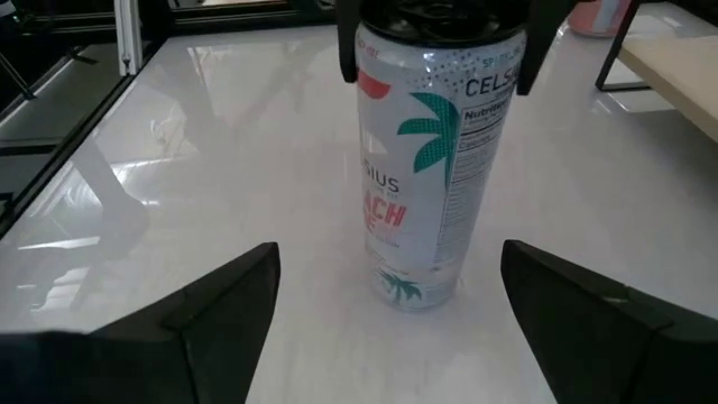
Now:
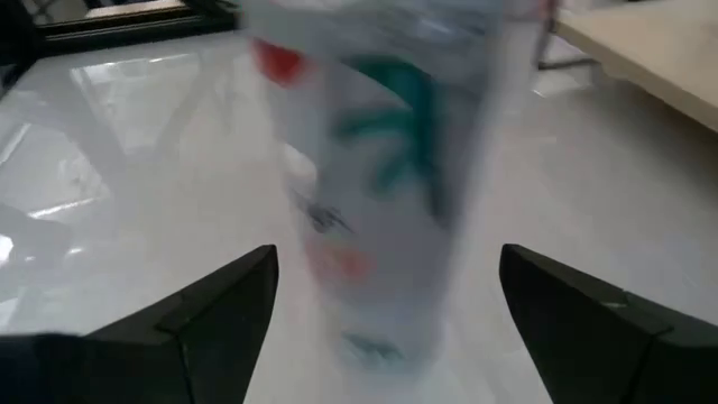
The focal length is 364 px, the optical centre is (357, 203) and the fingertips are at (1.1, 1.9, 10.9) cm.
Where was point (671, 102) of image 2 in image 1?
[711, 135]
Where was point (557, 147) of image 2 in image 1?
[596, 163]
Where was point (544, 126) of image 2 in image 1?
[590, 143]
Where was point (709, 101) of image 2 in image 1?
out of view
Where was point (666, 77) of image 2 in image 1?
[711, 113]
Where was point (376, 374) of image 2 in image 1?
[400, 312]
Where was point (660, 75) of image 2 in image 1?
[705, 110]
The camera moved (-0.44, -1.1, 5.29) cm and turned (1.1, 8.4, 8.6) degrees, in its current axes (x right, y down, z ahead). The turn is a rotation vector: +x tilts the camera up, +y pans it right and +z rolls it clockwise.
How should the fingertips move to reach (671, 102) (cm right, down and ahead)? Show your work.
Match in image 1: (711, 135)
Lens distortion: small
Corrected for the turn = (711, 135) rotated by (-1.1, -8.4, -8.6) degrees = (607, 107)
Disparity in x = 607 - 671 = -64 px
Pixels from centre = 607 - 357 = 250 px
Depth = (focal length · move right - pixels from centre · move ahead) / disparity = (364 · (-0.44) - 250 · 5.29) / (-64) = (-160.16 - 1322.5) / (-64) = -1482.66 / (-64) = 23.2 cm
Right of the camera ≈ 20.4 cm
Down from the camera ≈ -6.5 cm
From the fingertips = (right, down, depth) - fingertips = (20.4, -6.5, 23.2) - (1.1, 1.9, 10.9) = (19.3, -8.4, 12.3) cm
Between the fingers? no
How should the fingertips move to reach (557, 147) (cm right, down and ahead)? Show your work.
Match in image 1: (596, 163)
Lens distortion: small
Corrected for the turn = (596, 163) rotated by (-1.1, -8.4, -8.6) degrees = (518, 144)
Disparity in x = 518 - 557 = -39 px
Pixels from centre = 518 - 357 = 161 px
Depth = (focal length · move right - pixels from centre · move ahead) / disparity = (364 · (-0.44) - 161 · 5.29) / (-39) = (-160.16 - 851.69) / (-39) = -1011.85 / (-39) = 25.9 cm
Right of the camera ≈ 14.4 cm
Down from the camera ≈ -4.0 cm
From the fingertips = (right, down, depth) - fingertips = (14.4, -4.0, 25.9) - (1.1, 1.9, 10.9) = (13.3, -5.9, 15.0) cm
Between the fingers? no
